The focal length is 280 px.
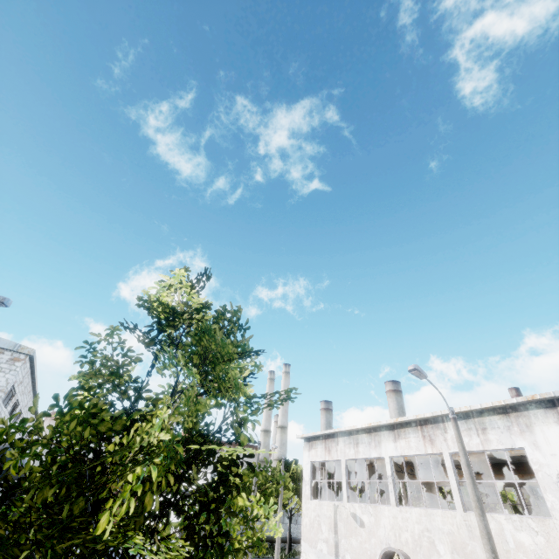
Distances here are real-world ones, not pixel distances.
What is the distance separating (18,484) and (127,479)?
42.8 inches

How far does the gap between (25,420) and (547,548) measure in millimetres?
18989

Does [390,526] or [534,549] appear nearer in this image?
[534,549]

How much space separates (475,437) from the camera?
1521cm

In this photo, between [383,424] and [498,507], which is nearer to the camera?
[383,424]

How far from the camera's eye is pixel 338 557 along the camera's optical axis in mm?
18703

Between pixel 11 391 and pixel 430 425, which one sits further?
pixel 11 391

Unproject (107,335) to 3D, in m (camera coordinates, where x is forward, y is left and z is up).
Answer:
(4.67, 2.87, -0.94)

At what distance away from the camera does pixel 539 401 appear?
44.9 ft

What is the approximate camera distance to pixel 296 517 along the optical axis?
43969mm

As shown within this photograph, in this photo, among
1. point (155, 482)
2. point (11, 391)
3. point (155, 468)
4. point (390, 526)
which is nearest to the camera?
point (155, 468)

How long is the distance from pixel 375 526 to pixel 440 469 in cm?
1980

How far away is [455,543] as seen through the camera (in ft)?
46.2

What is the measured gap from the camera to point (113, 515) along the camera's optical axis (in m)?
3.14

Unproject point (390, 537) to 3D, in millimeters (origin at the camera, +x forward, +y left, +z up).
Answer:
(16594, -6612, -15323)

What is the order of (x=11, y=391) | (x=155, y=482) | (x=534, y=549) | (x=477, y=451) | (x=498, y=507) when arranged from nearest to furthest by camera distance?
1. (x=155, y=482)
2. (x=534, y=549)
3. (x=477, y=451)
4. (x=11, y=391)
5. (x=498, y=507)

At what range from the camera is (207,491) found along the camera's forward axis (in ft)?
11.9

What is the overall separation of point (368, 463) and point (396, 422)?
22.2ft

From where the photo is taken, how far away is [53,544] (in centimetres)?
307

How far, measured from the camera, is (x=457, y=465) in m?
30.7

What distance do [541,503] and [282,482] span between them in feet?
130

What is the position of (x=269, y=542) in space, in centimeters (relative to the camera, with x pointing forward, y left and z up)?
(3841, 138, -3619)

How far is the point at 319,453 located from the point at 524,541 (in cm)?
1406
